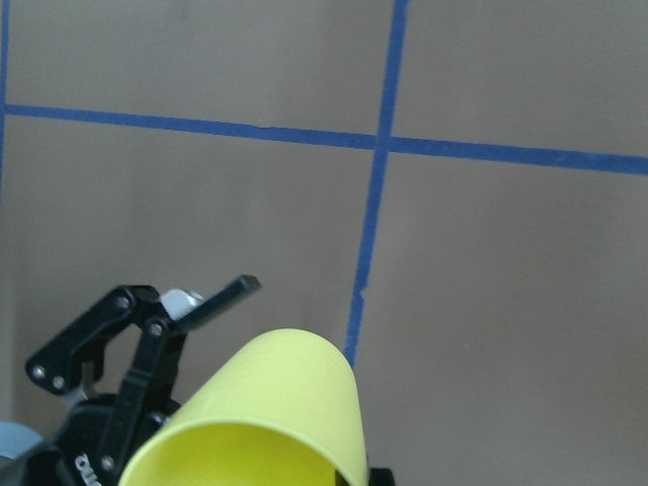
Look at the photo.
The z-distance from the camera to pixel (x=221, y=206) is 0.378 meters.
Pixel (x=8, y=183) appears at a camera distance of 0.476 meters.
The Euclidean distance from pixel (x=547, y=393) to pixel (x=221, y=206) measures 0.270 meters.
